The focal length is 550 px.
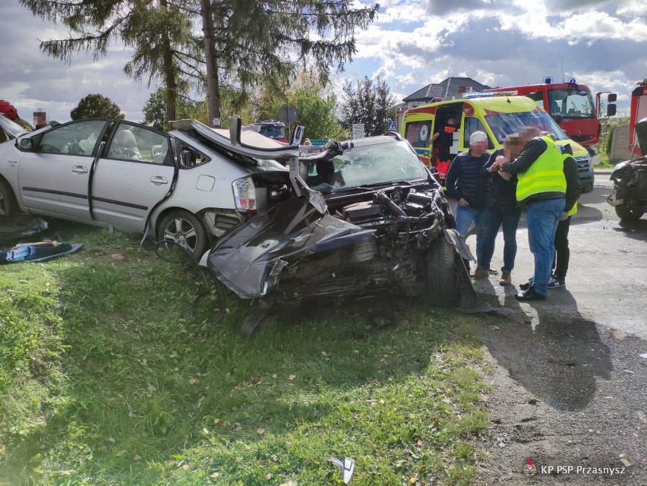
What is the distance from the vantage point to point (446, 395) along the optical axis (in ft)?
12.8

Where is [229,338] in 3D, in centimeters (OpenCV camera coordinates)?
(-83, 85, 487)

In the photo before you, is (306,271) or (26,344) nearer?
(26,344)

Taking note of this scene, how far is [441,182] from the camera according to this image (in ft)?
45.2

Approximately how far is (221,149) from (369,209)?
1896 mm

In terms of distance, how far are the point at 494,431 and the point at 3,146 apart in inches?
270

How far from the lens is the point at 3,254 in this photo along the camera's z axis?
5648mm

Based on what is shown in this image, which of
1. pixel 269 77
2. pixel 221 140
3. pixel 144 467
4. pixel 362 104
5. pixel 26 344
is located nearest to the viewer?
pixel 144 467

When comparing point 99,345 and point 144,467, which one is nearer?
point 144,467

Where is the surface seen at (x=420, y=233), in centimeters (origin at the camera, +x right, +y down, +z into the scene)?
(90, -9, 507)

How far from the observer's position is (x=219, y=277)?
4730 millimetres

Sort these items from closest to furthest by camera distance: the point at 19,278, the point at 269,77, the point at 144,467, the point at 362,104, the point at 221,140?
the point at 144,467
the point at 19,278
the point at 221,140
the point at 269,77
the point at 362,104

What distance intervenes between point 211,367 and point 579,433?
8.87 ft

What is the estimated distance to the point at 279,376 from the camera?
430cm

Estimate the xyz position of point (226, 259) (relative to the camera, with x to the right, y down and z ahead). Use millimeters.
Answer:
(-862, 145, 4871)

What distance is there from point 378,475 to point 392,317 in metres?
2.29

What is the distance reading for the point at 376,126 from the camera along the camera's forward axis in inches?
1223

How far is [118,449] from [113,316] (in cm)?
168

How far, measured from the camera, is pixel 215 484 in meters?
3.01

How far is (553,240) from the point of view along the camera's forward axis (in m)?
6.18

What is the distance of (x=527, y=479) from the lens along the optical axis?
3035 millimetres

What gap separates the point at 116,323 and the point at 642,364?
170 inches

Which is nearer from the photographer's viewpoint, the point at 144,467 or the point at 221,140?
the point at 144,467
